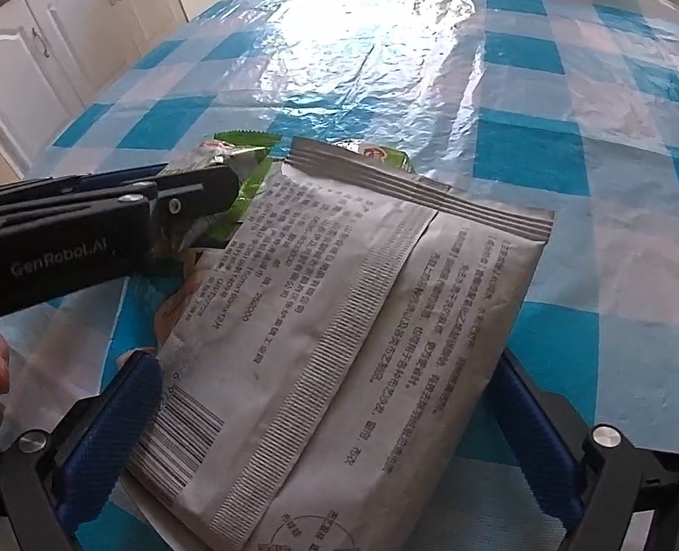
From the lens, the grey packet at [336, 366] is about 10cm away.
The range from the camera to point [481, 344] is 10cm.
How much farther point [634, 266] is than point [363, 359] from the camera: 3cm.
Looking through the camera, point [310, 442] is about 9cm away.
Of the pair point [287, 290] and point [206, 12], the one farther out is point [206, 12].
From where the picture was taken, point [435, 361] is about 10cm away.
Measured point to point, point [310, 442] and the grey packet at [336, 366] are 2cm apart.
